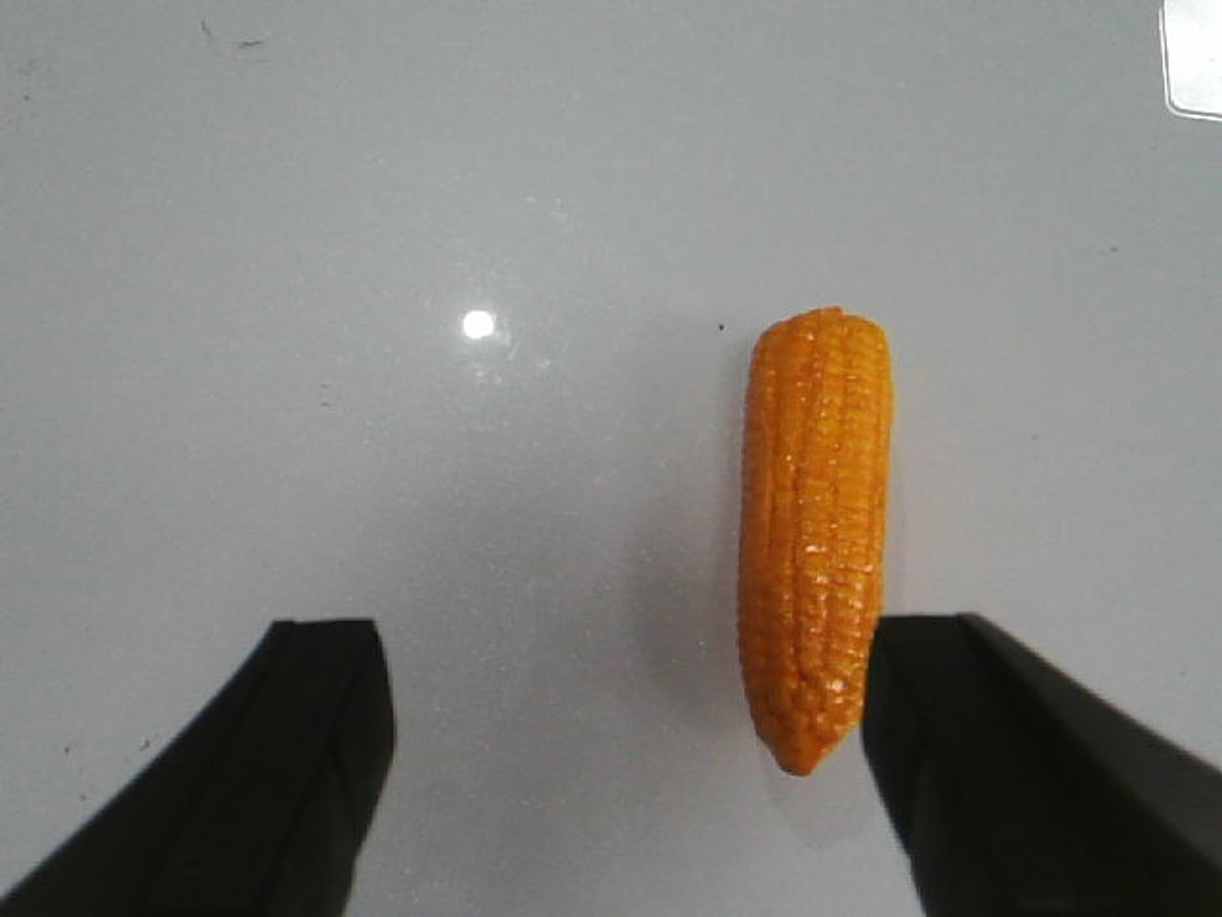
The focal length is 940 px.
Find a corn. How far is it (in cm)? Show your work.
Pixel: (816, 444)
Opposite edges: (801, 774), (823, 311)
Span in pixels = sqrt((823 - 801)**2 + (774 - 311)**2) = 464 px
True span ~ 13.3 cm
Depth = focal length * true span / span in pixels = 940 * 13.3 / 464 = 26.9 cm
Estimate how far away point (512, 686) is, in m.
0.283
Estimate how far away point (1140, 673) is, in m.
0.279
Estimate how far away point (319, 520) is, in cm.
30.7
